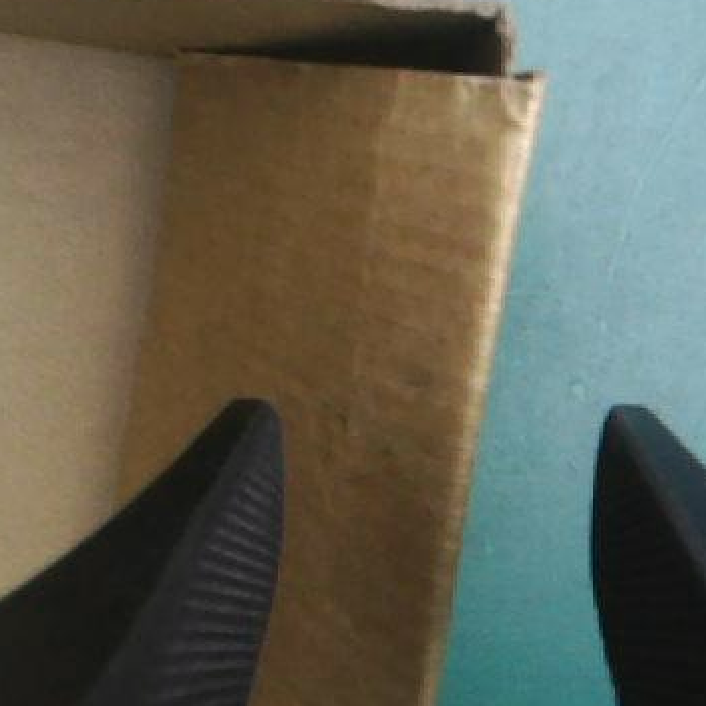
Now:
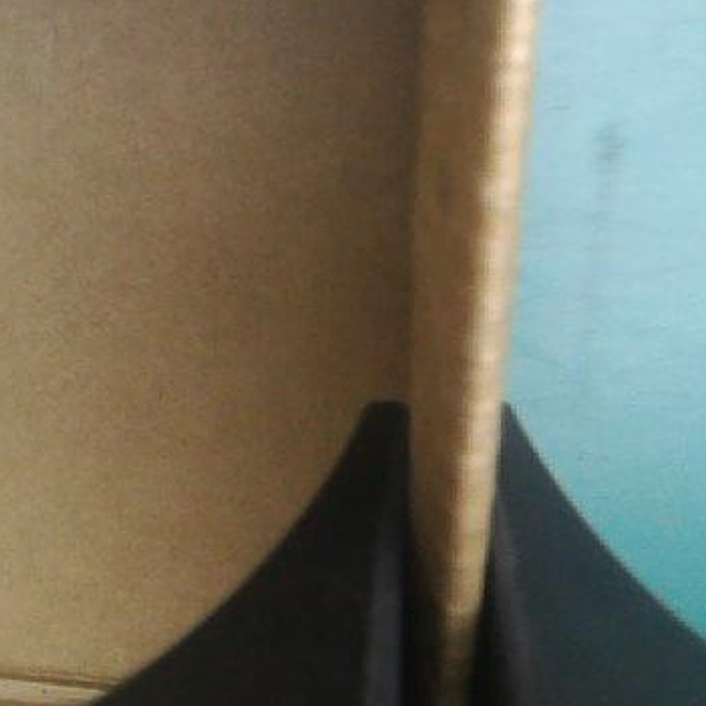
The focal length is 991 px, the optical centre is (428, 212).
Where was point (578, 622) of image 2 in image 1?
on the gripper
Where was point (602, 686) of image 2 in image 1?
on the gripper
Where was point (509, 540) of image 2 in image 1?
on the gripper
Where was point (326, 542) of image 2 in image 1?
on the gripper
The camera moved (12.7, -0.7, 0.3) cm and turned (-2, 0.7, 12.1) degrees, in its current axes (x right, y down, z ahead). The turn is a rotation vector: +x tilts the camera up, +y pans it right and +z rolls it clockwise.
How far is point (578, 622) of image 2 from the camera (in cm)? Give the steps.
In image 1: it moves with the camera, so can't triangulate
Estimated depth ≈ 7.4 cm
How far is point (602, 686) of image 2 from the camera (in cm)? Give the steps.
In image 1: it moves with the camera, so can't triangulate
Estimated depth ≈ 6.5 cm
